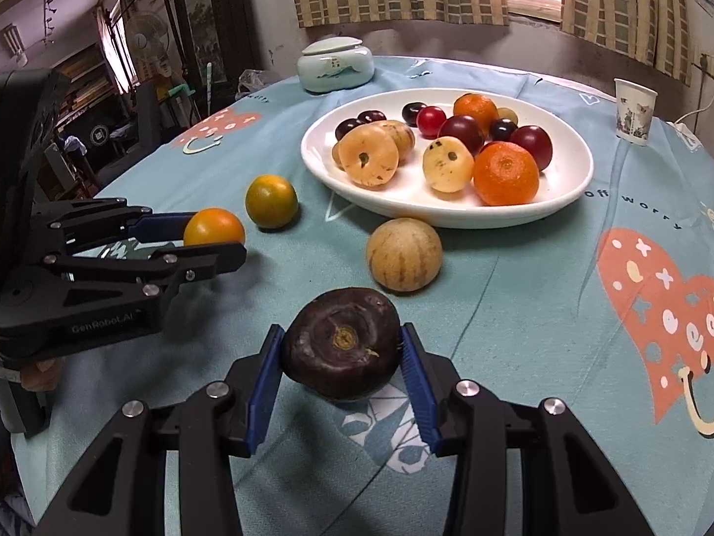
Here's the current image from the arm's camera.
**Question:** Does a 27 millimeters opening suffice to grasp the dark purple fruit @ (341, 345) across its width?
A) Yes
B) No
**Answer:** B) No

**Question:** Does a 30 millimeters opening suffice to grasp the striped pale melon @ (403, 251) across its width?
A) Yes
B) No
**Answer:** B) No

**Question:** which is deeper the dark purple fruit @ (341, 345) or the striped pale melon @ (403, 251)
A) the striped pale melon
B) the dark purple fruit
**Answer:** A) the striped pale melon

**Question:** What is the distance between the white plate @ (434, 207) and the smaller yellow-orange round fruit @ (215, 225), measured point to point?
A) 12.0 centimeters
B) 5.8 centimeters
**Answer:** A) 12.0 centimeters

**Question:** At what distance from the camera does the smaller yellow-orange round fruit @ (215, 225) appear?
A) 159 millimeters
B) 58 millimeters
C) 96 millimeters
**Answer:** A) 159 millimeters

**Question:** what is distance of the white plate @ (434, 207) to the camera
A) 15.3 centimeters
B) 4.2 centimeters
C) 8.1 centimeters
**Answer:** A) 15.3 centimeters

